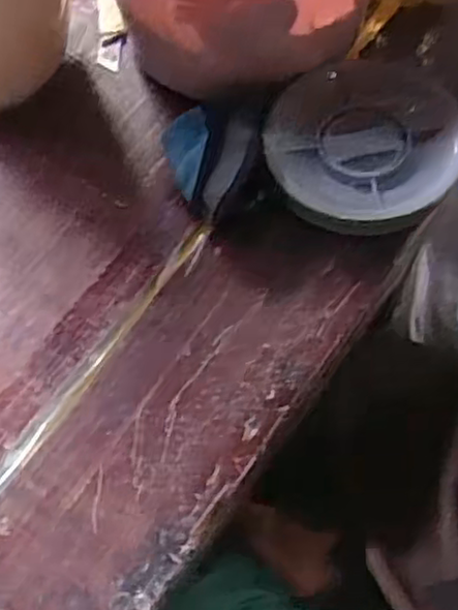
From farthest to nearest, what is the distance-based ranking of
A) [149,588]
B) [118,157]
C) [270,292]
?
[118,157]
[270,292]
[149,588]

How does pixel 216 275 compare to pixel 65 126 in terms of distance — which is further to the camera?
pixel 65 126

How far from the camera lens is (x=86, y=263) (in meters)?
0.537

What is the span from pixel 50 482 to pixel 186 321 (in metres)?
0.137

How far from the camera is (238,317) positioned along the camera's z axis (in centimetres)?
50.3

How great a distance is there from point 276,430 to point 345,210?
0.155 m

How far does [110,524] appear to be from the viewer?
45.2 centimetres

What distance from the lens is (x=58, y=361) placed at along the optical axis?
49.9 cm

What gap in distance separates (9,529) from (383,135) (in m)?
0.364

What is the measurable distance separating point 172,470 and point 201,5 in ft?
0.961

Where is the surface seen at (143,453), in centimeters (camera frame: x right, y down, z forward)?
(-5.4, 9.4, 47.0)

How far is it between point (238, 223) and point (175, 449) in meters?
0.165

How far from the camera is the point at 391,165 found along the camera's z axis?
1.715ft

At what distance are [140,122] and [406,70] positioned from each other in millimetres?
207

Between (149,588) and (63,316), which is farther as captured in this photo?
(63,316)

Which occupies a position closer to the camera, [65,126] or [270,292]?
[270,292]

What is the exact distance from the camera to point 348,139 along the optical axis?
530 mm

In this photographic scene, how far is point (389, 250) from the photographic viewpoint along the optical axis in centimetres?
51.6

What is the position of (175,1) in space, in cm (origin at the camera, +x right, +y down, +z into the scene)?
(-3.4, -19.2, 46.9)

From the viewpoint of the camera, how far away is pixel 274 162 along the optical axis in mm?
514

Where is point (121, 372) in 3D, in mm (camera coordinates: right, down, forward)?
(-72, 45, 494)

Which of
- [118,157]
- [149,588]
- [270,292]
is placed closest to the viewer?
[149,588]

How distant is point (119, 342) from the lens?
1.658 feet
